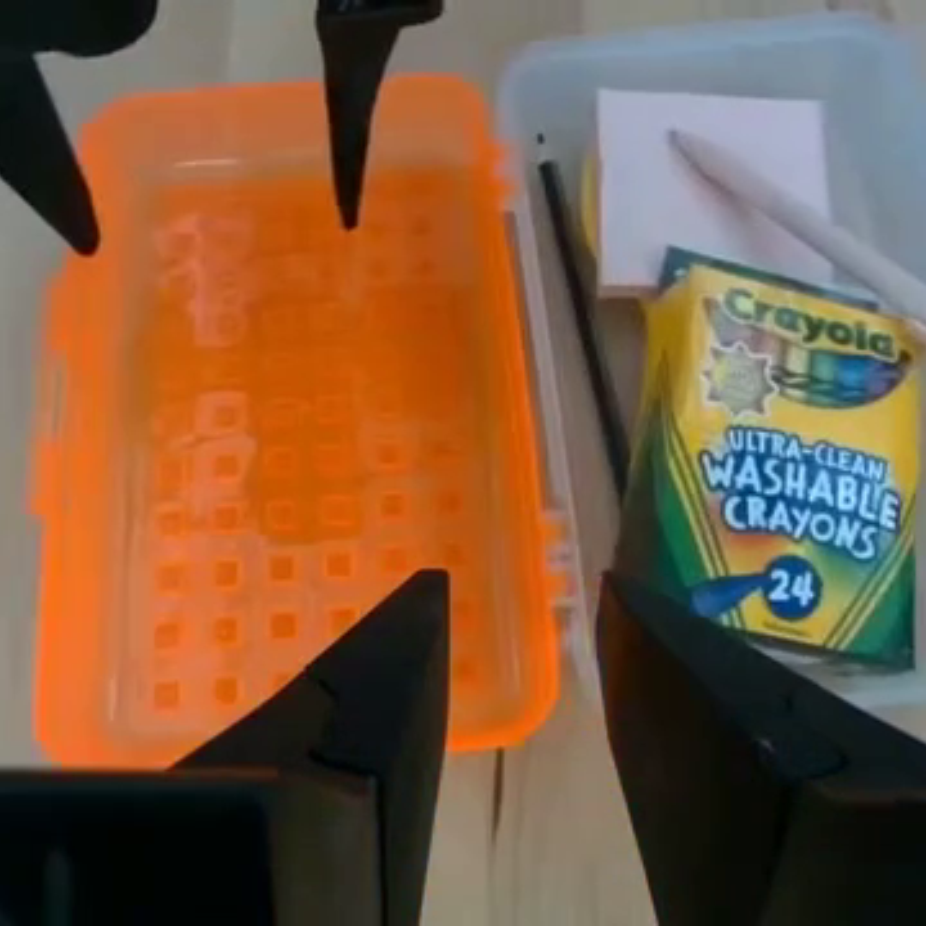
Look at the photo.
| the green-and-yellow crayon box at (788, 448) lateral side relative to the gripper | Right. |
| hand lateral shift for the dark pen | 1.2 inches to the right. |
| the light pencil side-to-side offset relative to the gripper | 4.4 inches to the right. |
